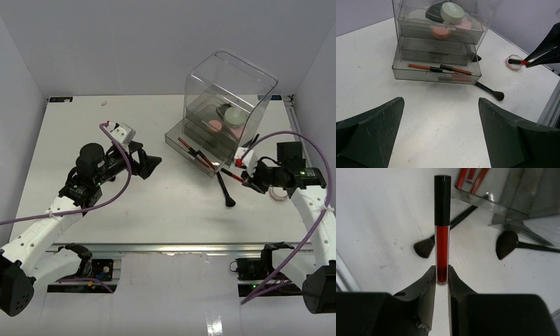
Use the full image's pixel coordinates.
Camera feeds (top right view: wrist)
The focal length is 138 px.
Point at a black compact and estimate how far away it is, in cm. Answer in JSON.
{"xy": [434, 14], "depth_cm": 44.5}
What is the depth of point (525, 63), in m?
0.36
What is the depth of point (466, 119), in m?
0.41
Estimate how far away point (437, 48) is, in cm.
44.3
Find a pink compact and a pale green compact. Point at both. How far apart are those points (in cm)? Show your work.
Pink compact: pixel (441, 31), depth ≈ 38.8 cm
Pale green compact: pixel (452, 12), depth ≈ 42.6 cm
Difference in the image plane ≈ 8.1 cm
Depth difference = 42.6 - 38.8 = 3.8 cm
Total distance = √(difference in the image plane² + depth difference²) = √(8.1² + 3.8²) = 8.9 cm
